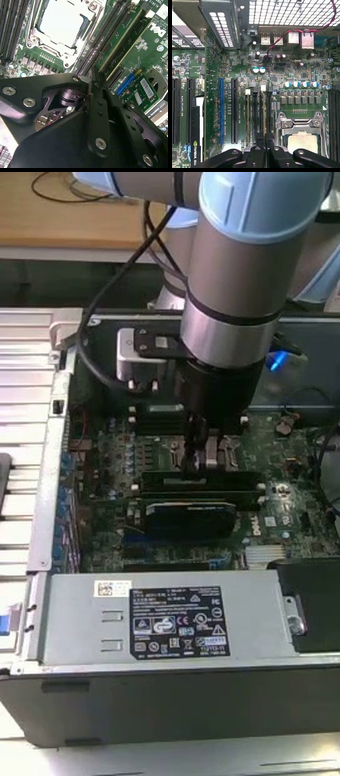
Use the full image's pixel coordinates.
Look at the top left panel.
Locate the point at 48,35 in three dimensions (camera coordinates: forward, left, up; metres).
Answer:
(0.171, 0.043, 0.060)

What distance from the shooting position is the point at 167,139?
9.7cm

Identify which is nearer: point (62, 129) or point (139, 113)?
point (62, 129)

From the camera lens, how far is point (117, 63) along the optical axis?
159mm

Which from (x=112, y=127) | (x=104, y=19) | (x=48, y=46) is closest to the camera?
(x=112, y=127)

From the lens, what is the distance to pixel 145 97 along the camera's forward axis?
0.147m

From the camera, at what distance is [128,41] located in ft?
0.514

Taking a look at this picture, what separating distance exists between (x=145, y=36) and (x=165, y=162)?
0.455 ft

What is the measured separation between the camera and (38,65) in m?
0.194

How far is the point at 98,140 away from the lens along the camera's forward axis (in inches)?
2.65

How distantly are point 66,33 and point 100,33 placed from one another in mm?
41

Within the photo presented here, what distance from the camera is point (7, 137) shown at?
0.066 meters

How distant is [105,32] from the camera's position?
166 millimetres

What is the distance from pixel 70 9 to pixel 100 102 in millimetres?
112

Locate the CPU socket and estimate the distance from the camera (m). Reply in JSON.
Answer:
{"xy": [64, 24], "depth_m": 0.162}

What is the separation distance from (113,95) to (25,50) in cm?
13.6

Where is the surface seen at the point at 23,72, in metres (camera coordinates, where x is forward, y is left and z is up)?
(0.202, 0.088, 0.016)

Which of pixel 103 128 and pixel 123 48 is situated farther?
pixel 123 48
